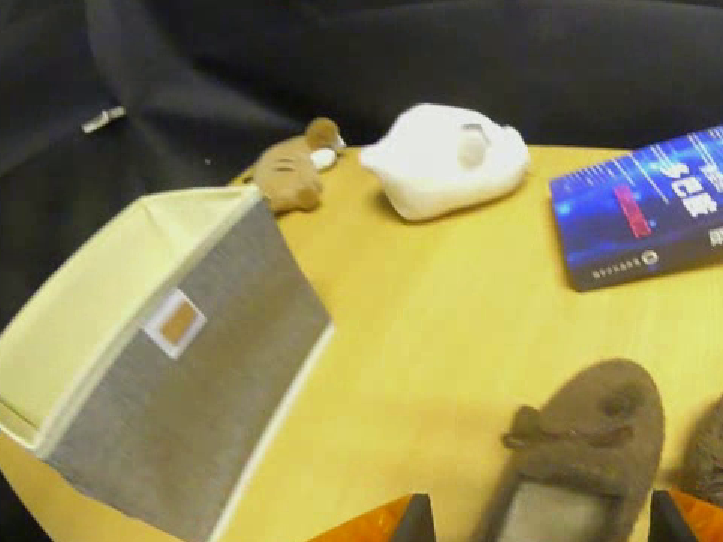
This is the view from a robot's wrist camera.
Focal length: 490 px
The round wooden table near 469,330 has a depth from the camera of 42.0 centimetres.
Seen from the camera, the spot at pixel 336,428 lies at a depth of 37.9 centimetres.
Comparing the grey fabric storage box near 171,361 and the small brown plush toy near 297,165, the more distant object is the small brown plush toy.
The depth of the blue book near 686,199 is 36.8 centimetres.
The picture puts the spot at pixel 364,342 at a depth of 45.1 centimetres.
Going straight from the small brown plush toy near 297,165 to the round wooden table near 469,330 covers 43.7 centimetres.
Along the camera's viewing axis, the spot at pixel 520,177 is 55.2 centimetres out.
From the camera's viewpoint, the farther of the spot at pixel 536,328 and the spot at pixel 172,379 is the spot at pixel 536,328.
